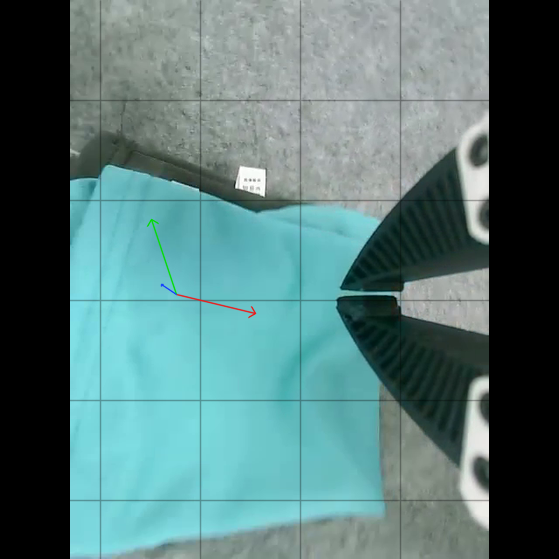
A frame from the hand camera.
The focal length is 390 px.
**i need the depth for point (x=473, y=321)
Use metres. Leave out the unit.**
0.258

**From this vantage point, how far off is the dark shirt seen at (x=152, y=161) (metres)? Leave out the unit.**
0.193

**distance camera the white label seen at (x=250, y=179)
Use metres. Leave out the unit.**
0.200

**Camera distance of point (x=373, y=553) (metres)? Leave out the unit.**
0.217

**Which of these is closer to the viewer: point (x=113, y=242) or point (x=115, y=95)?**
point (x=113, y=242)

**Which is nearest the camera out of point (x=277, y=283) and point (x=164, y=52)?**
point (x=277, y=283)

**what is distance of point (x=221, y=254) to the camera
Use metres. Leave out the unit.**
0.186

